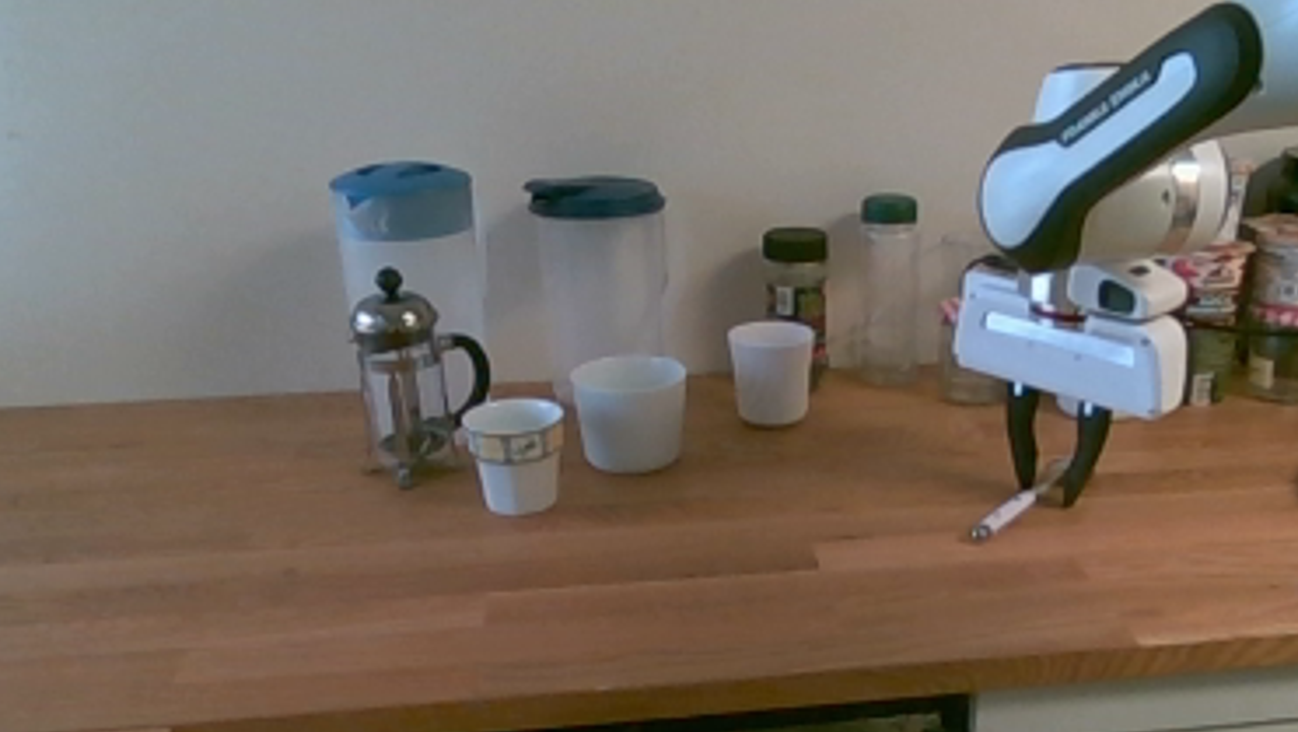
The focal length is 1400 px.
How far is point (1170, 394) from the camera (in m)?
1.069
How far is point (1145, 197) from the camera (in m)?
0.941
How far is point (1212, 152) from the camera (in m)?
0.962
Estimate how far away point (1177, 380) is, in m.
1.073
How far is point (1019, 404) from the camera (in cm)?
116.3
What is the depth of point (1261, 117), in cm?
80.2
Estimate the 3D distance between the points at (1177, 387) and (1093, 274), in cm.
11.0
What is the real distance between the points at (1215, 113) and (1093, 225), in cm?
13.7
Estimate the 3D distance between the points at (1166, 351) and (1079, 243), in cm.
15.8
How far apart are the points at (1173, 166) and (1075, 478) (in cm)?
28.5
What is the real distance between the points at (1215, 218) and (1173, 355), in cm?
12.2
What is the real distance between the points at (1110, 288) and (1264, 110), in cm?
25.8
